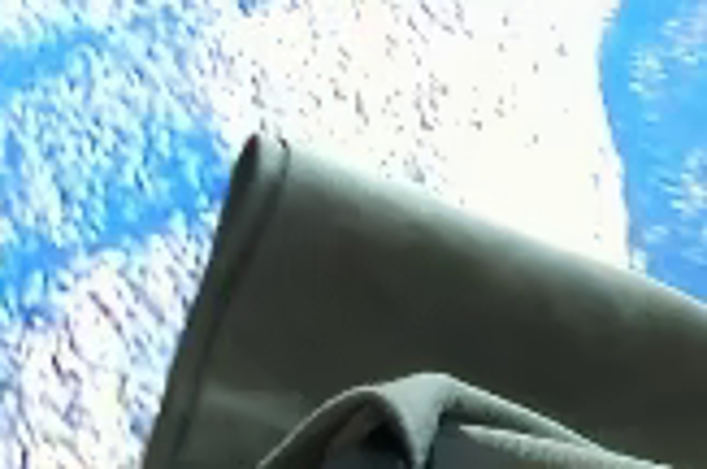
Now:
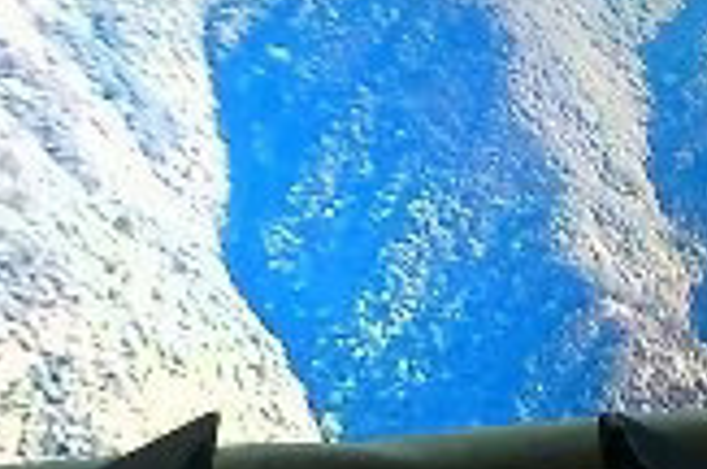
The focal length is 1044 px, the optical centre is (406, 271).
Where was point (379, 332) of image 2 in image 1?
out of view
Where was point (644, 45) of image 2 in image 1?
out of view
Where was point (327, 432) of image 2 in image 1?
[635, 271]
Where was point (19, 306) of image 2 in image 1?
[424, 24]
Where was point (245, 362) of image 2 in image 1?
[594, 173]
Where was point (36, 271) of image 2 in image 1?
out of view
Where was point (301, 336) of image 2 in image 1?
[645, 170]
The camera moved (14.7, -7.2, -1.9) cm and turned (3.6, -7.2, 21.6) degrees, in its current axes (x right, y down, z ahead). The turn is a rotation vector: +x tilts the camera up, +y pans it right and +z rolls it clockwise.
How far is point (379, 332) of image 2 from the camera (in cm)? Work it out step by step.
Same point in image 1: out of view, so can't triangulate
Depth by eye ≈ 37.4 cm
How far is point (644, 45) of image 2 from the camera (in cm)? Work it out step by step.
Same point in image 1: out of view, so can't triangulate
Depth by eye ≈ 42.7 cm
